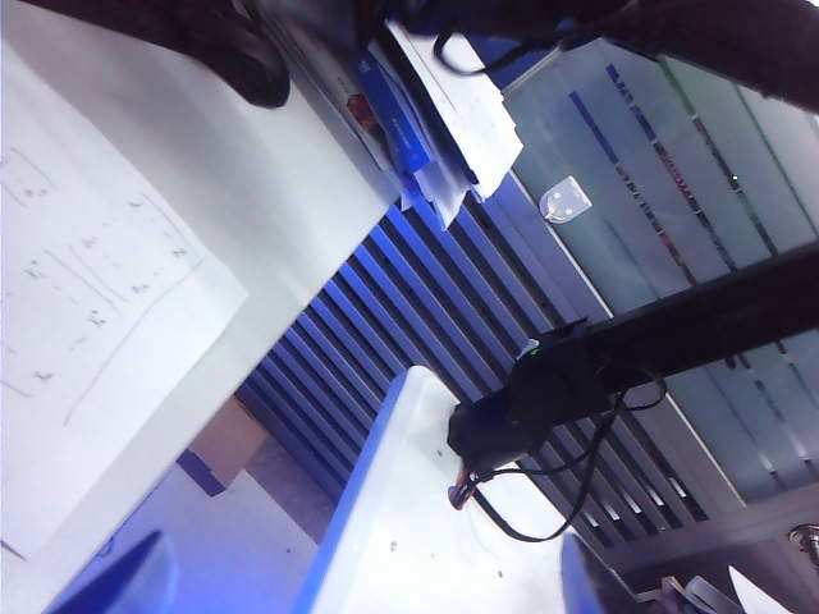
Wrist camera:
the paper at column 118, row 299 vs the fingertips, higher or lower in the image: higher
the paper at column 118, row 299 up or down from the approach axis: down
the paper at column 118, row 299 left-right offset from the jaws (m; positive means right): -0.158
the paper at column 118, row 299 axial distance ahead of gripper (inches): 8.5
